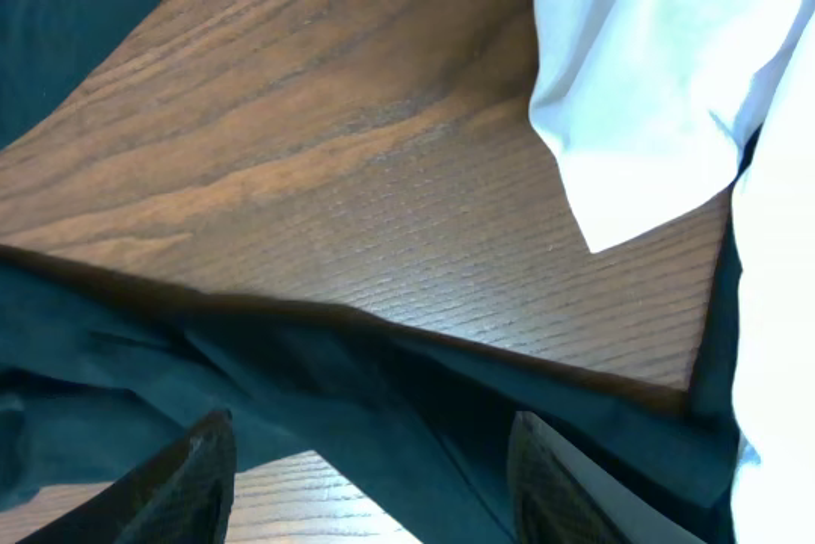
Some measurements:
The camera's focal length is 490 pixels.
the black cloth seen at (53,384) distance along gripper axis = 14.6 centimetres
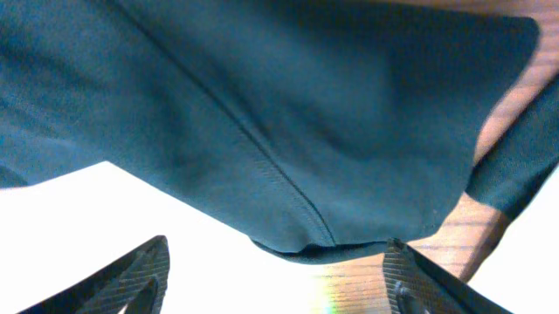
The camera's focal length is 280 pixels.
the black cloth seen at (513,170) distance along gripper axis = 5.4 centimetres
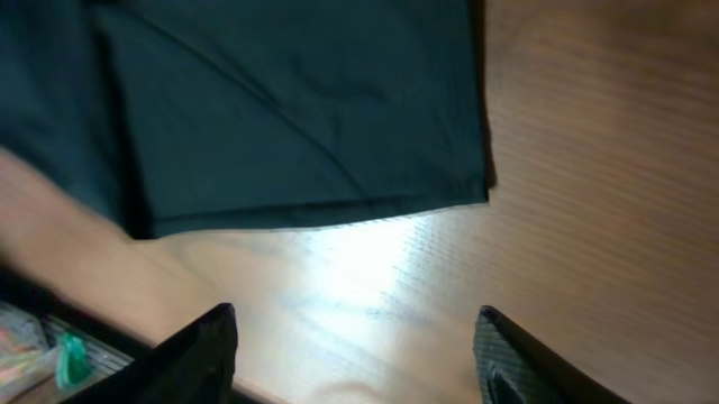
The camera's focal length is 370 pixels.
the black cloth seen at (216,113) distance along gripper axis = 12.0 centimetres
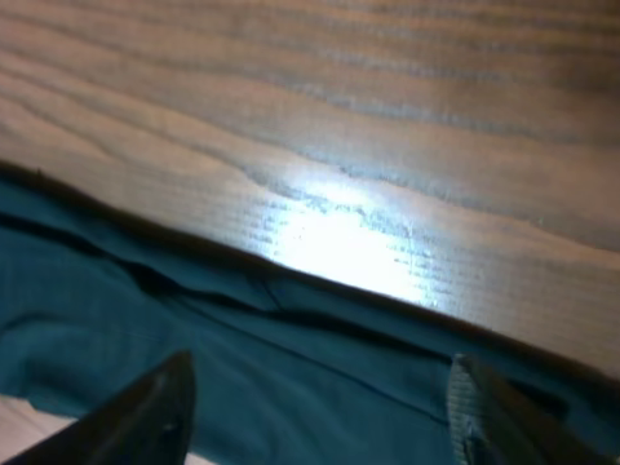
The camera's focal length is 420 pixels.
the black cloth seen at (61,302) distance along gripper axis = 15.0 centimetres
